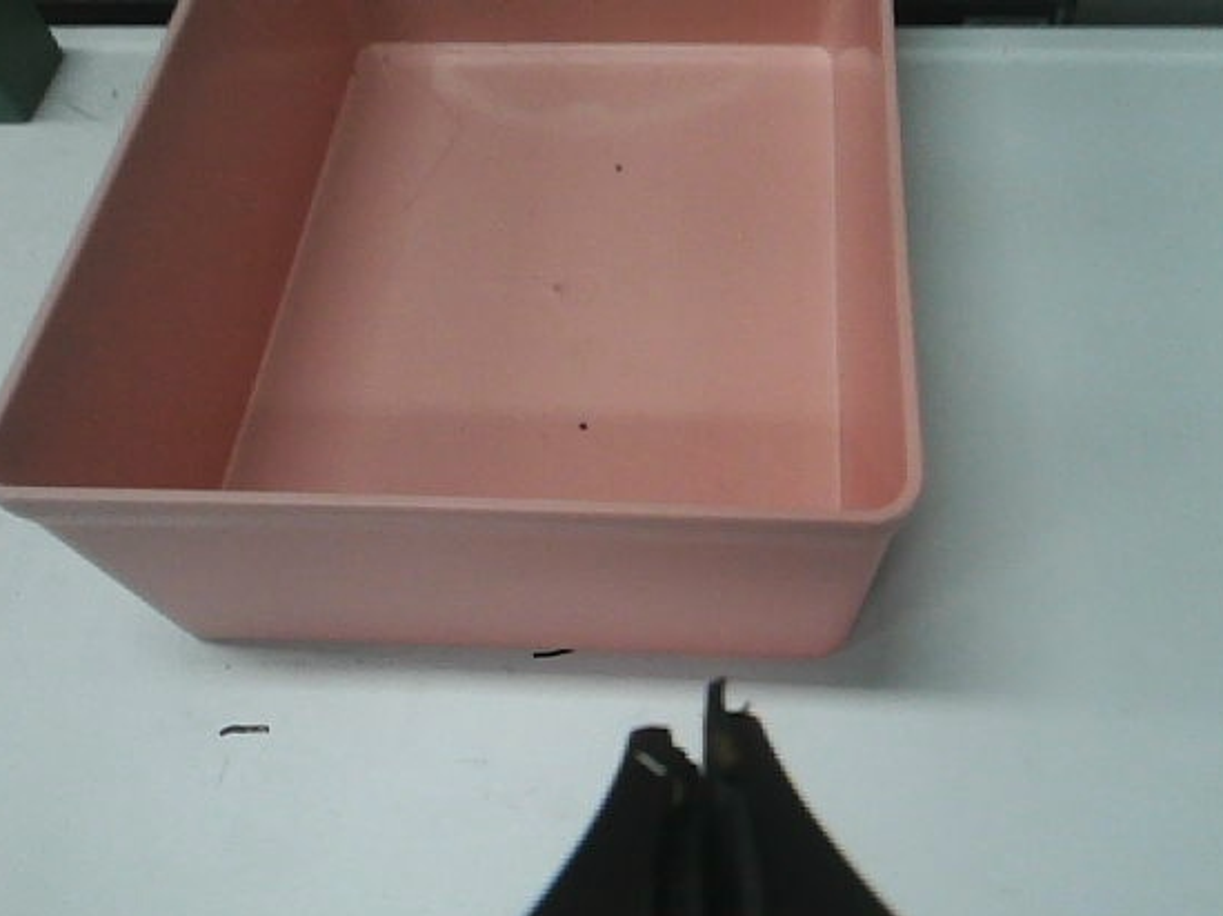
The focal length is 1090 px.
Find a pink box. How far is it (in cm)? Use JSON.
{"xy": [470, 321], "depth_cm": 42.0}
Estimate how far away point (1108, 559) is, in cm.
36.3
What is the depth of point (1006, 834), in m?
0.319
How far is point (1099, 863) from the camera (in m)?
0.314
